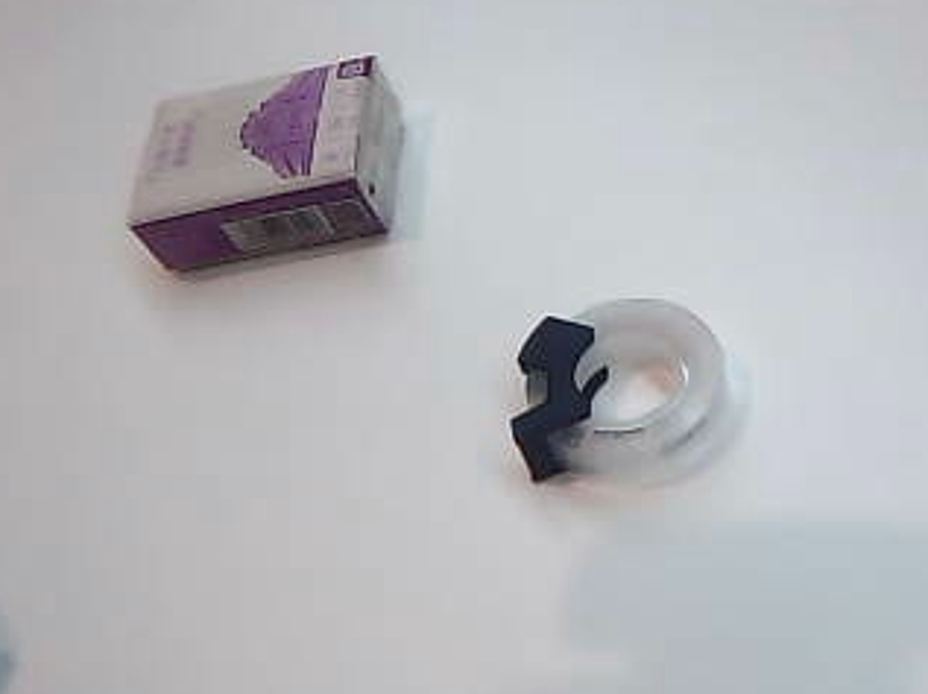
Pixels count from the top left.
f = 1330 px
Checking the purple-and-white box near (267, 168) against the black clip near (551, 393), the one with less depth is the black clip.
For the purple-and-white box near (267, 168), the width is 6 cm.
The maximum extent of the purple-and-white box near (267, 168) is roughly 8 cm.
